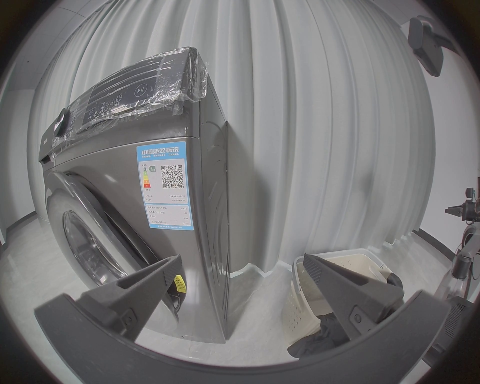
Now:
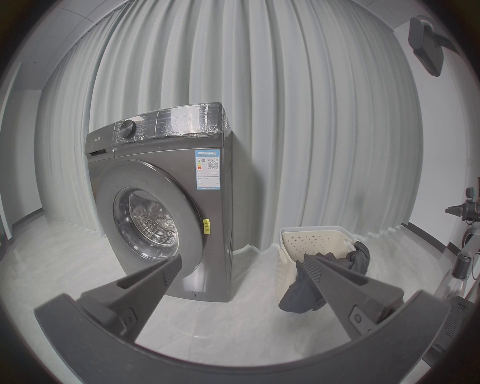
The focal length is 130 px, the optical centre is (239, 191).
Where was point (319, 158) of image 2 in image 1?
[339, 160]
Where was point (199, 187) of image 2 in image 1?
[152, 225]
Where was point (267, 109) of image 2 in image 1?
[275, 93]
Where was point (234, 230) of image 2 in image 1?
[231, 251]
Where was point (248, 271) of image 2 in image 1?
[248, 301]
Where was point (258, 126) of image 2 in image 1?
[263, 115]
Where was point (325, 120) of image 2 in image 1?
[346, 112]
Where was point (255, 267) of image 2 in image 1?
[257, 294]
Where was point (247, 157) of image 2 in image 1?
[248, 157]
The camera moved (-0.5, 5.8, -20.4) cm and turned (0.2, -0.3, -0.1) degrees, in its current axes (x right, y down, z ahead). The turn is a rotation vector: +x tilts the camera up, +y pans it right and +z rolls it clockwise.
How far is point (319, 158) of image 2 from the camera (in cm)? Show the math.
Match in image 1: (339, 160)
Lens distortion: too large to triangulate
Depth by eye ≈ 77.1 cm
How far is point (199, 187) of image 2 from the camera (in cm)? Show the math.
Match in image 1: (152, 225)
Lens distortion: too large to triangulate
Depth by eye ≈ 36.3 cm
